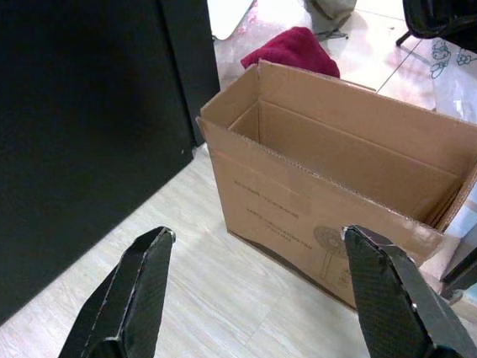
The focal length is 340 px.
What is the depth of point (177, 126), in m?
0.932
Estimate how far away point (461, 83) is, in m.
0.723
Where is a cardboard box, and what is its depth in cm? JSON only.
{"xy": [340, 186], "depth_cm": 46.2}
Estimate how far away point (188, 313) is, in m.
0.761
